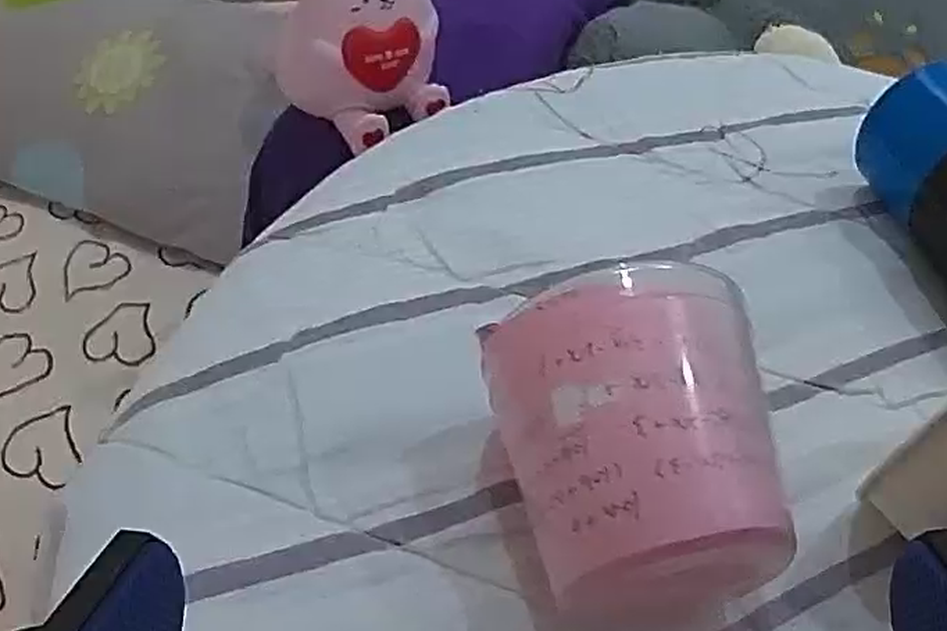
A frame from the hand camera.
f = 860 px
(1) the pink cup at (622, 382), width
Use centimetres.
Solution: 5.9 centimeters, roughly.
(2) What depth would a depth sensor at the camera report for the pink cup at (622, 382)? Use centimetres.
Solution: Estimated at 18.1 centimeters.
